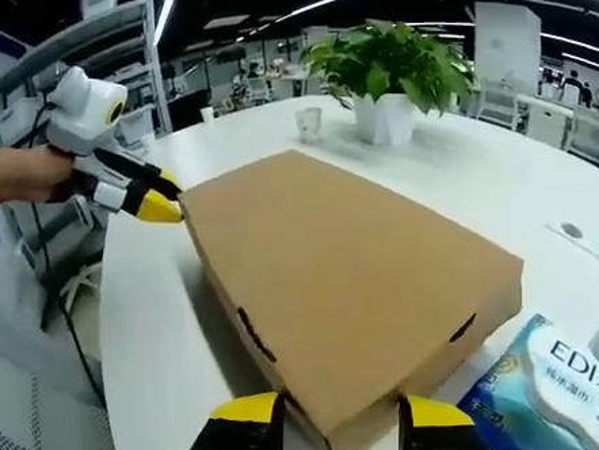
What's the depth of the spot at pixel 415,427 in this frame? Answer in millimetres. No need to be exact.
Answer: 68 millimetres
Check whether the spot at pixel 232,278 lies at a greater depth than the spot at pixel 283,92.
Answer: no
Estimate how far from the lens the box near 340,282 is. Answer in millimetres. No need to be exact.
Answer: 142 millimetres
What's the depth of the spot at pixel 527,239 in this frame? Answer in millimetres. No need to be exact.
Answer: 285 millimetres
